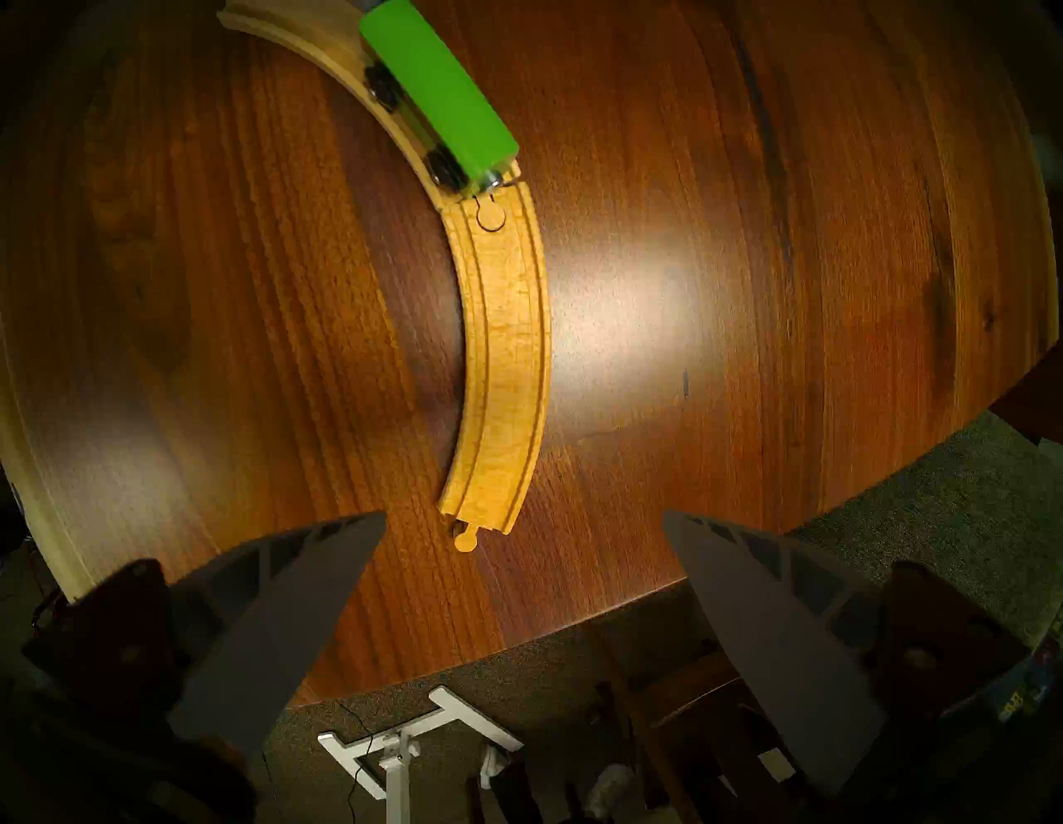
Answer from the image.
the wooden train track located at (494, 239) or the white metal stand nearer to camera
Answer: the wooden train track
